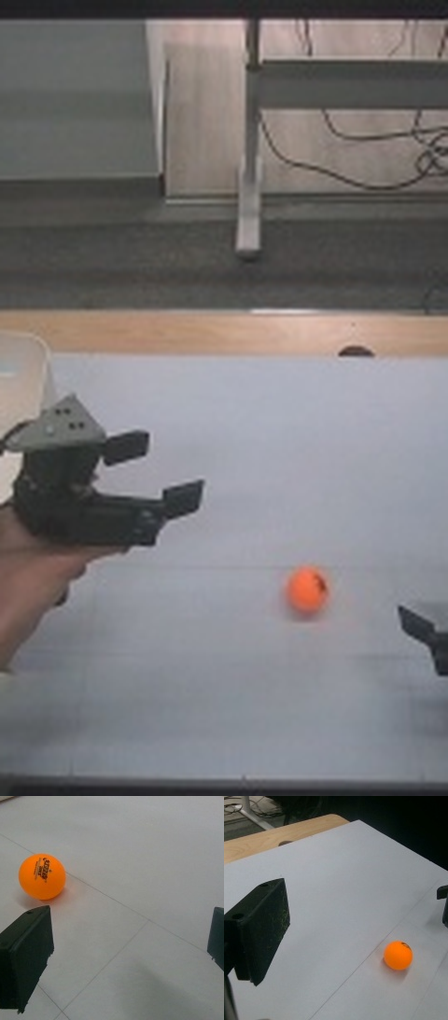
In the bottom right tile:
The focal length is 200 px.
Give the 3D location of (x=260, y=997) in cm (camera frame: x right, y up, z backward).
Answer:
(-8.7, -10.2, -23.9)

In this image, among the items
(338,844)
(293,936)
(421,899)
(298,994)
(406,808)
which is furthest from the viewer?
(406,808)

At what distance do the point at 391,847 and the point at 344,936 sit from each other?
346mm

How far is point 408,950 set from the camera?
10.60 inches

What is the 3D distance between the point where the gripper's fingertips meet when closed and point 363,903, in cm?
27.0

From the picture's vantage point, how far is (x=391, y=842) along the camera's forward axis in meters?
0.58

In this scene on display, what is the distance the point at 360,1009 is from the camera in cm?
24.5

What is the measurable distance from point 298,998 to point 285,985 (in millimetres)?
22

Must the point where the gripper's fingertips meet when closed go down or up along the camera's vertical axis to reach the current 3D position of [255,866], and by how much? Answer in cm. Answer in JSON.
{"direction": "up", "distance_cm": 7.5}

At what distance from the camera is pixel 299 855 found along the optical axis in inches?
17.63

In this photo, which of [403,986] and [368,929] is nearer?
[403,986]

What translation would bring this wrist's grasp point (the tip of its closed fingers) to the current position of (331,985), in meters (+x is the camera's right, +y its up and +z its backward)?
(-0.019, -0.104, -0.153)

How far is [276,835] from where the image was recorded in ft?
1.74

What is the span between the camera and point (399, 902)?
1.292ft

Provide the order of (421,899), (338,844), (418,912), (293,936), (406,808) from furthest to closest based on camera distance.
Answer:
(406,808) > (338,844) > (421,899) > (418,912) > (293,936)

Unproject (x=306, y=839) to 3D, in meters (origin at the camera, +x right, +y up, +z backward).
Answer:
(-0.071, 0.168, -0.502)

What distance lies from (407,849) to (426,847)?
2.156ft

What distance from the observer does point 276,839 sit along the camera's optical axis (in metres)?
0.52

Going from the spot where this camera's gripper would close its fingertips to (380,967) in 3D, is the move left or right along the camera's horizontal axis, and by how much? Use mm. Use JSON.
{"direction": "right", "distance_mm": 50}

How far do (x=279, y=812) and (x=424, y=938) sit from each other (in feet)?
7.17

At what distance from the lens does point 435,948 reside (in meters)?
0.33

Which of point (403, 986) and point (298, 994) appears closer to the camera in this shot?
point (298, 994)

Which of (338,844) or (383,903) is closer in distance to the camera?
(383,903)

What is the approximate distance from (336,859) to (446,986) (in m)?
0.33

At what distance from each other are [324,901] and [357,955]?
11.8 cm

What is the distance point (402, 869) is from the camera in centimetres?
48.2

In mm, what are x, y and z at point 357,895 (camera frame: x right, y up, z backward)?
(43, 24, -388)
